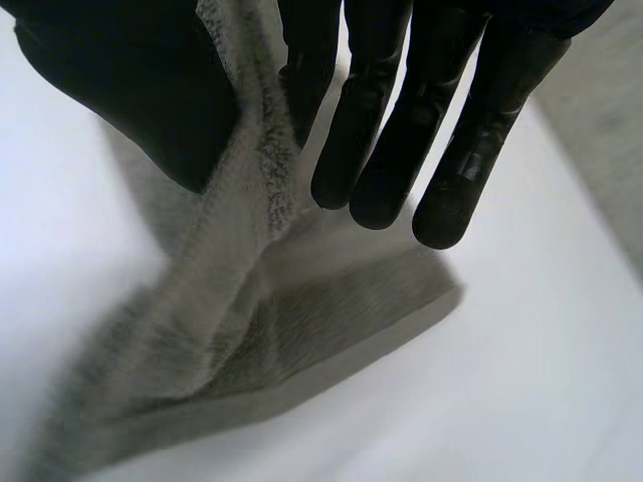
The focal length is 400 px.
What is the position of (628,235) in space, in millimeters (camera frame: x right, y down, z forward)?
(452, -3, 570)

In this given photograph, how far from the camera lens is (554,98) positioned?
0.606 m

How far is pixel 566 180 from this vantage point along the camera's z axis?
1.984ft

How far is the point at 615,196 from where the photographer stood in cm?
57.2

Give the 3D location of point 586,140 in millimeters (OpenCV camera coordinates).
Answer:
(400, -146, 584)

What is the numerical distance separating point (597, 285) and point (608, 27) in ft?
1.166

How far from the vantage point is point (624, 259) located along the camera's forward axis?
0.579 meters

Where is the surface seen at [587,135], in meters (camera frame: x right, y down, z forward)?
(0.400, -0.153, 0.582)

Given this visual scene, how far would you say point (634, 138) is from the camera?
1.772 feet

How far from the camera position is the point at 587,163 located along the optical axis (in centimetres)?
58.9

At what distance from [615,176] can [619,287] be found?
6.34 inches

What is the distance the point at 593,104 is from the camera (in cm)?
56.9

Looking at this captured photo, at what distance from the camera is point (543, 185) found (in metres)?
0.574

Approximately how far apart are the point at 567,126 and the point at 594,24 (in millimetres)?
137

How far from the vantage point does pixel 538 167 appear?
1.925ft
